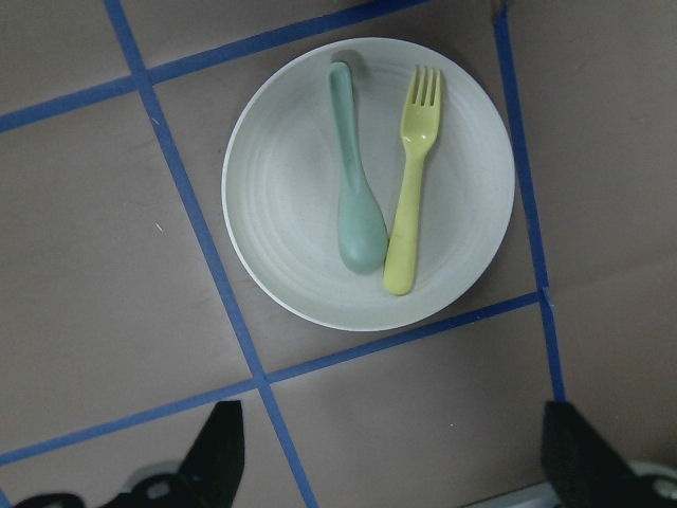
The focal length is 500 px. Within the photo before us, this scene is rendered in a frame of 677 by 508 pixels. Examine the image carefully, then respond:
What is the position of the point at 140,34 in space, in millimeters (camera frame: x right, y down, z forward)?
(-132, -140, 315)

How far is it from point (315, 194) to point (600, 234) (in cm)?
23.0

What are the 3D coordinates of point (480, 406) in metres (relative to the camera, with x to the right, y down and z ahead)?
(0.119, 0.137, 0.440)

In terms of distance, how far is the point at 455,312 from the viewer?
40.7 cm

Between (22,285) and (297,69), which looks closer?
(297,69)

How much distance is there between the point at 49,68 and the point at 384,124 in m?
0.222

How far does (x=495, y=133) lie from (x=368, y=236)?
0.381 ft

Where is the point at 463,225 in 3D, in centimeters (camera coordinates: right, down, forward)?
(9.0, -2.1, 38.1)

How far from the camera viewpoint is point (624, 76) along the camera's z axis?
356 mm

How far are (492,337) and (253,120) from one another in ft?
0.853

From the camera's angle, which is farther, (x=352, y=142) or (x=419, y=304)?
(x=419, y=304)

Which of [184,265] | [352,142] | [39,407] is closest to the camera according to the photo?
[352,142]

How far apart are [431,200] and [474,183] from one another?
3.5 centimetres

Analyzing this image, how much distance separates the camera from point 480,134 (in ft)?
1.167

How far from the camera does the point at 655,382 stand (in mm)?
451

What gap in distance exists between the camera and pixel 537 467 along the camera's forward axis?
469 millimetres

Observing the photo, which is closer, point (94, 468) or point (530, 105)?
point (530, 105)

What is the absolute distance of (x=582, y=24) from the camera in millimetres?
341

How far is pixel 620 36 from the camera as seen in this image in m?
0.346

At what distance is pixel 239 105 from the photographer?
1.102ft

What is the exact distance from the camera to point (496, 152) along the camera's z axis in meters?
0.359

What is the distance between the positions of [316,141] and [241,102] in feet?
0.187

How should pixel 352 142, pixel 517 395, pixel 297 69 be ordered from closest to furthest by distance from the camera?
pixel 297 69 < pixel 352 142 < pixel 517 395
